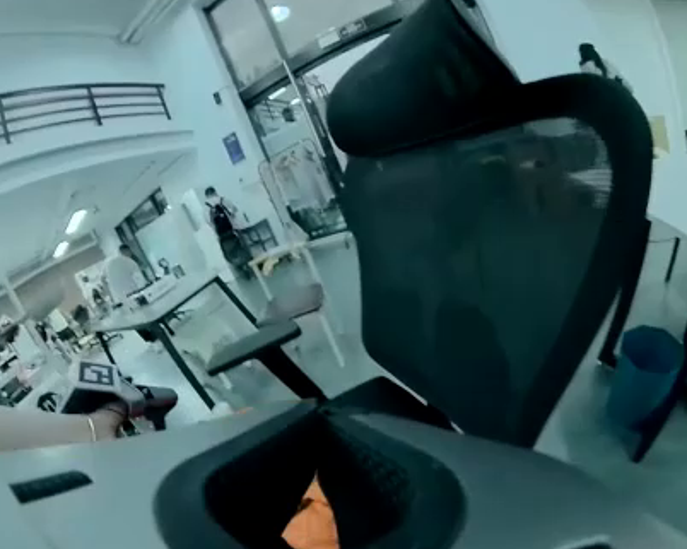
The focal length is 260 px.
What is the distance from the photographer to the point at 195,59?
2891mm

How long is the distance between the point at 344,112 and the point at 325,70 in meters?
3.771

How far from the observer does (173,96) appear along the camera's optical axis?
3.245 metres

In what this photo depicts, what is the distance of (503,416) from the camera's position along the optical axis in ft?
1.034

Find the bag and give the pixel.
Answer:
[311, 524]

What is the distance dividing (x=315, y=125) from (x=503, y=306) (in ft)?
12.051

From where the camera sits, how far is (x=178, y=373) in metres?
1.885

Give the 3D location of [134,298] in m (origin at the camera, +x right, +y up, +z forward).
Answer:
(-1.277, -0.155, 1.288)

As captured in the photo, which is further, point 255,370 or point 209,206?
point 209,206

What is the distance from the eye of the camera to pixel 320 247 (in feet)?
13.056

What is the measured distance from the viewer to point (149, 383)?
74.04 inches

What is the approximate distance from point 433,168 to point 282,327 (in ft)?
1.575

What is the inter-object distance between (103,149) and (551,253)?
4.040 m

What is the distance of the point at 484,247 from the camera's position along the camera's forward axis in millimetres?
304

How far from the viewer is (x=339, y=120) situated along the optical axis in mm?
401

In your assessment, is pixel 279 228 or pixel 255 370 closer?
pixel 255 370

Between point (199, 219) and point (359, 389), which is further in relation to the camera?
point (199, 219)

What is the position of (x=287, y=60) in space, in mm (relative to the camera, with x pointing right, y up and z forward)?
(-706, 2959, 2888)
